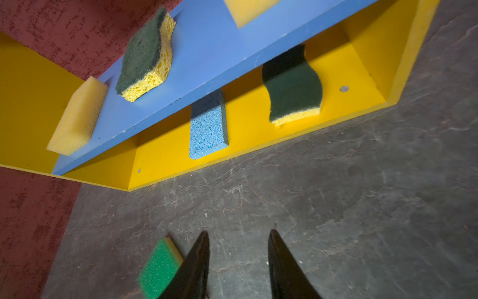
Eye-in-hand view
### After going 150 millimeters forward, am I still short of the light blue sponge located at x=206, y=129?
Yes.

### Which way in the onboard image, up or down, gets the tool pointing at the dark green wavy sponge located at x=292, y=88?
Up, in the camera frame.

### How far should I advance the hand so its fingertips are level with the dark green wavy sponge located at x=292, y=88 in mm?
175 millimeters ahead.

### Is the light blue sponge located at x=206, y=129 to the gripper's left or to its right?
Left, no doubt.

### sideways offset the dark green wavy sponge located at x=292, y=88 vs gripper
In mm, please.
It's 75 millimeters right.

